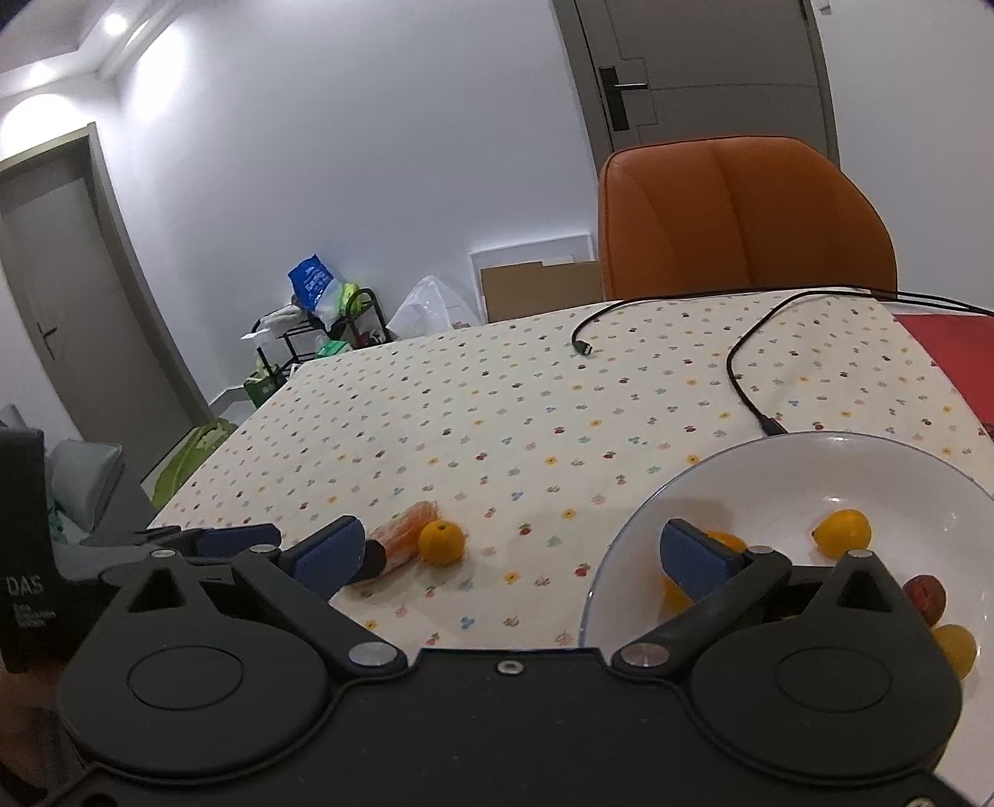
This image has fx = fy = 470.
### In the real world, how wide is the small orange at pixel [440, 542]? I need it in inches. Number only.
1.0

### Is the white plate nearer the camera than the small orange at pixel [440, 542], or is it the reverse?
white plate

